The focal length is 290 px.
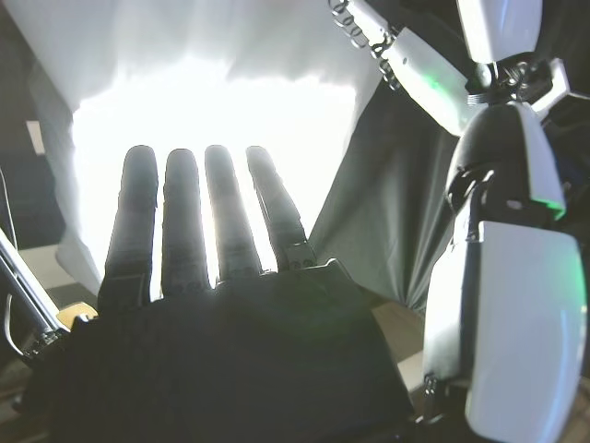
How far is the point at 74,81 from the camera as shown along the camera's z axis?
0.360 m

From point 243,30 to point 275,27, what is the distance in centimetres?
4.9

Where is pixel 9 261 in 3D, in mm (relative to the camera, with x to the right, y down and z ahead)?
(-351, 38, 339)

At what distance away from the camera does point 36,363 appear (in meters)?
0.244

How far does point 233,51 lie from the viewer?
1.375ft

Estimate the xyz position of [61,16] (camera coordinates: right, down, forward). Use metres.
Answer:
(-0.272, -0.245, 0.317)

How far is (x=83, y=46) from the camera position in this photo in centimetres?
34.1

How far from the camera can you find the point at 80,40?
33.6 centimetres

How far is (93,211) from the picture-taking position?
52.1 centimetres

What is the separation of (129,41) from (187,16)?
0.263 feet

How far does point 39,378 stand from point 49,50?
366mm

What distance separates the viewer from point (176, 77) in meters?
0.408

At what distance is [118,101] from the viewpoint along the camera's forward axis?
396 mm

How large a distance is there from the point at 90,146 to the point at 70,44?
13.7cm

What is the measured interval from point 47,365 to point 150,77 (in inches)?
14.18

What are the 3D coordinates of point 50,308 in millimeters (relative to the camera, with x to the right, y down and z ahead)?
(-305, 96, 346)

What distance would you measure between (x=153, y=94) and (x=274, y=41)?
196 millimetres

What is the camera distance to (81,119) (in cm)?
39.3
